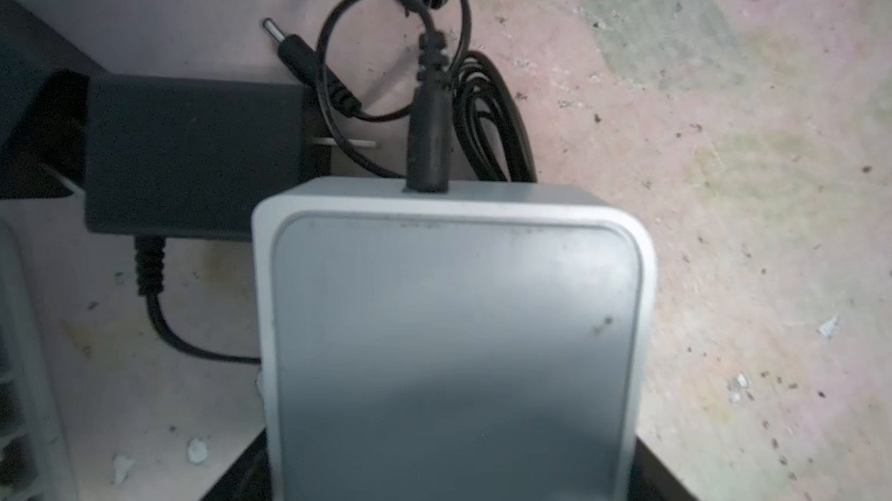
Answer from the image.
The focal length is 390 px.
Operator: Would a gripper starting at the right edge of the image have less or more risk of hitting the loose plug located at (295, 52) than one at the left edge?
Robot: Less
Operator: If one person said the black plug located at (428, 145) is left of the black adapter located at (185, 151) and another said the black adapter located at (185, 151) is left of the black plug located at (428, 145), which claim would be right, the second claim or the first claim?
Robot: The second claim
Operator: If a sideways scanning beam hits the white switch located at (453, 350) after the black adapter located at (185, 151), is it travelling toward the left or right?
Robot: Right
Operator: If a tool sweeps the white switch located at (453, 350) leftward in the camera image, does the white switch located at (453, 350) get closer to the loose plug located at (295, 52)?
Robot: Yes
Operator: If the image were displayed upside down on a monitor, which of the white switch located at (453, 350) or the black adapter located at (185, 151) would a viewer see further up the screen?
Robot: The white switch
